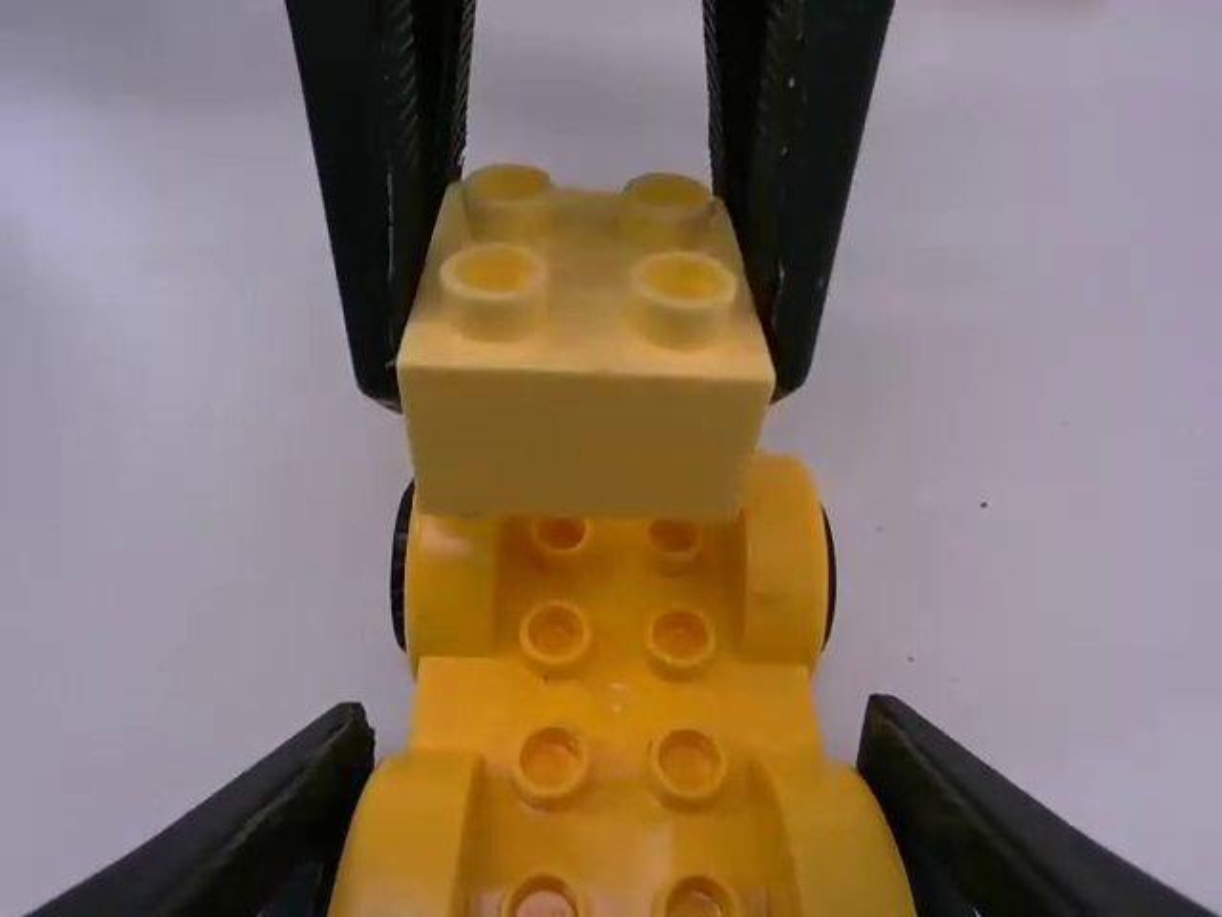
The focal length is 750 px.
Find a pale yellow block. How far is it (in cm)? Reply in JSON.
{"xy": [583, 440], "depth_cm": 7.5}
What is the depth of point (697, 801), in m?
0.088
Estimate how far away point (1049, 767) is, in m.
0.116
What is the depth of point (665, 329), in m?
0.071
